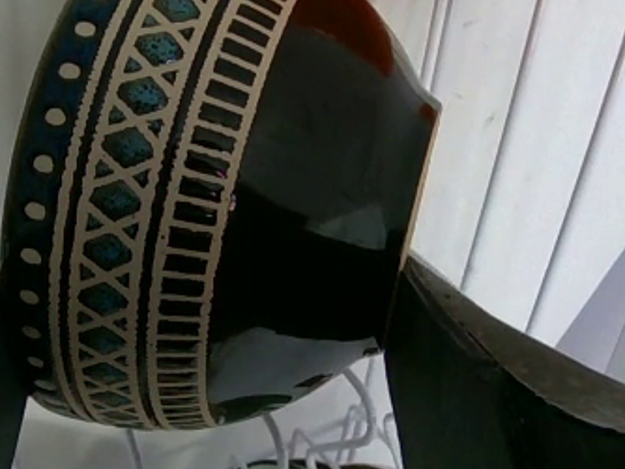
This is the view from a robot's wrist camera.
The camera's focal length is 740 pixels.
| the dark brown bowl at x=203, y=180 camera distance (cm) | 11.0 |
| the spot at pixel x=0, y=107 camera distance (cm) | 19.0 |
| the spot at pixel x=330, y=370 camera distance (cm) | 14.1 |
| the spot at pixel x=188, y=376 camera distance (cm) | 12.4 |
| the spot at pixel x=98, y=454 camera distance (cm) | 28.1 |
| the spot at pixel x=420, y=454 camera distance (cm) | 12.2 |
